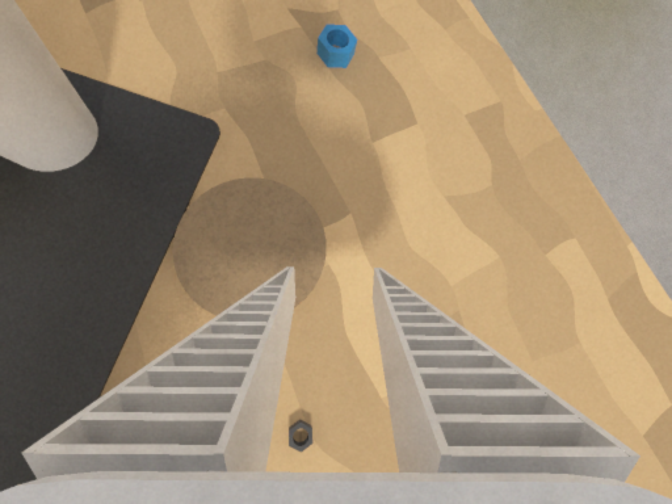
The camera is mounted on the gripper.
(1) By how much does the camera's distance to the surface at (280, 97) exceed its distance to the nut at (306, 441)?
Solution: 2.2 inches
(2) By how much does the camera's distance to the surface at (521, 177) exceed its distance to the coaster at (247, 242)?
Solution: 1.8 inches
(3) By how much does the camera's distance to the surface at (347, 171) exceed its distance to the surface at (358, 378)?
Solution: 1.3 inches
(4) By how much does the camera's distance to the surface at (592, 42) exceed its distance to the surface at (666, 284)?
Solution: 9.5 inches
(5) Find the distance between the surface at (206, 244) and the camera.
Solution: 7.5 inches
